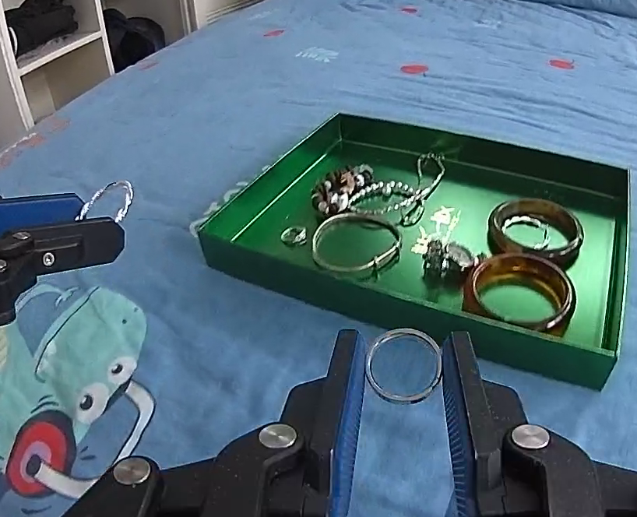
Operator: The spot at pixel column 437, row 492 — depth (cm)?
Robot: ~22 centimetres
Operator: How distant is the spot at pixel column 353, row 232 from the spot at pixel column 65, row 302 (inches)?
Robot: ~10 inches
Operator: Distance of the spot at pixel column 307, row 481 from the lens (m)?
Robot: ~0.07 metres
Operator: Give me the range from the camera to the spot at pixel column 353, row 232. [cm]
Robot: ~38 centimetres
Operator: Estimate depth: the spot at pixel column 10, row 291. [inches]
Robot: ~5 inches
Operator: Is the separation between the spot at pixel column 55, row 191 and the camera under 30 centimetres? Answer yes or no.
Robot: No
